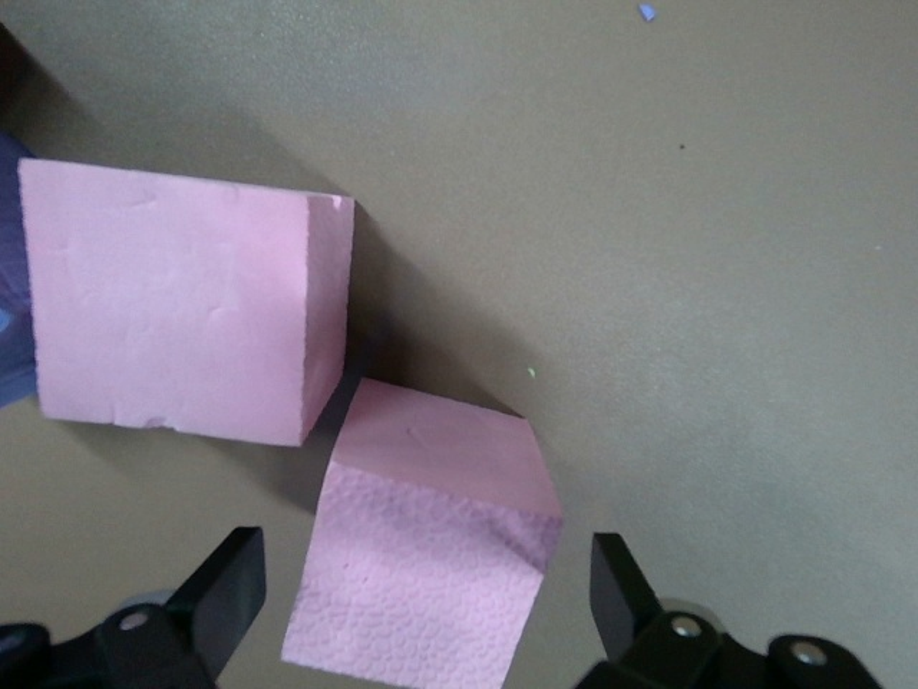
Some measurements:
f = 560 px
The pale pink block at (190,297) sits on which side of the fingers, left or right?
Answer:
Left.
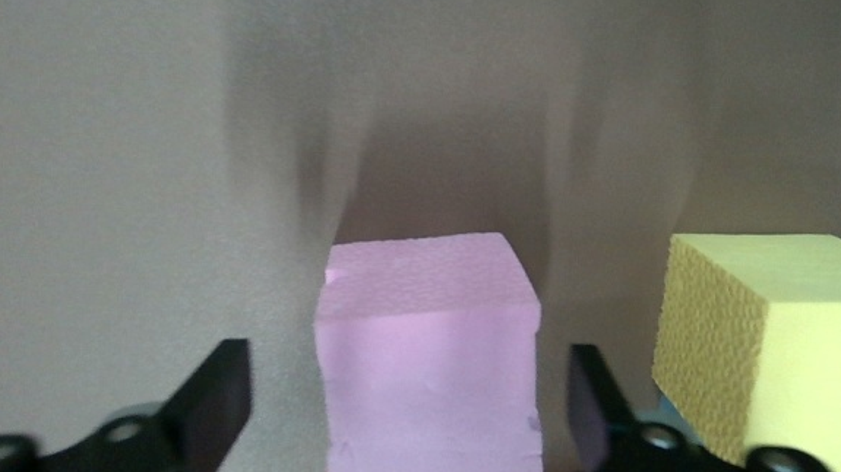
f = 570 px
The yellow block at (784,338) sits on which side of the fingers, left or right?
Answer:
Right.
